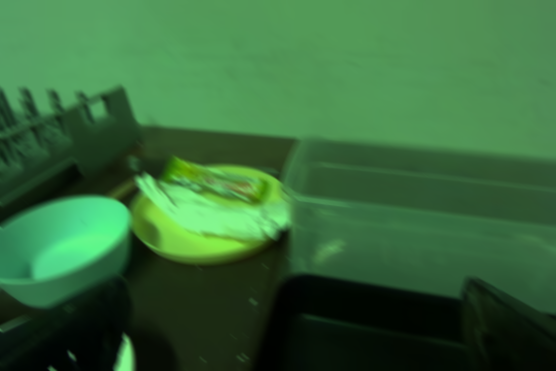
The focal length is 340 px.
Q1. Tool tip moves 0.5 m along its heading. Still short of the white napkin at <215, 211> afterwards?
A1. no

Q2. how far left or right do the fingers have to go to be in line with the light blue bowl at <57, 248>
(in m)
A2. It comes to 0.244 m to the left.

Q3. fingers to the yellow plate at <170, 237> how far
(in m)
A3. approx 0.307 m

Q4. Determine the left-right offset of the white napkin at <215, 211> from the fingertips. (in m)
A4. I'd say 0.081 m to the left.

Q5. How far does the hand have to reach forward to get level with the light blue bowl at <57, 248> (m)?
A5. About 0.212 m along the axis.

